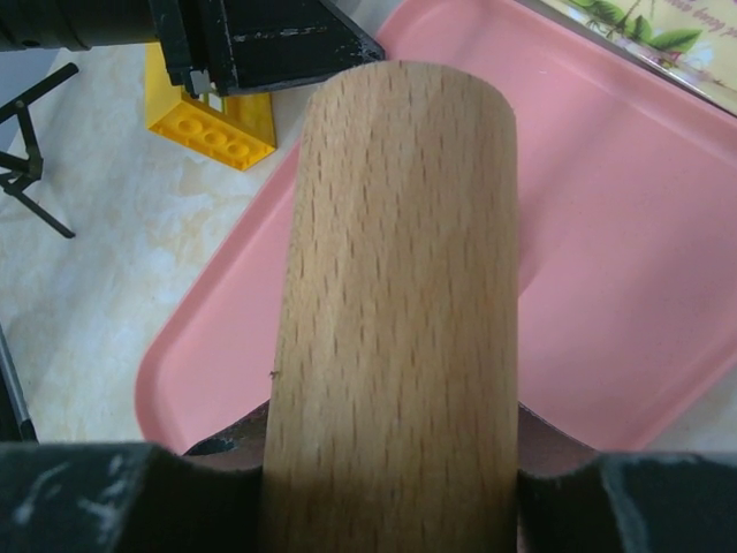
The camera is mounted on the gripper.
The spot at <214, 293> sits 312 millimeters from the camera.
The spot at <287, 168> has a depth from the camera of 294 millimeters.
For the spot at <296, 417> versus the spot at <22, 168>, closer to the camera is the spot at <296, 417>.
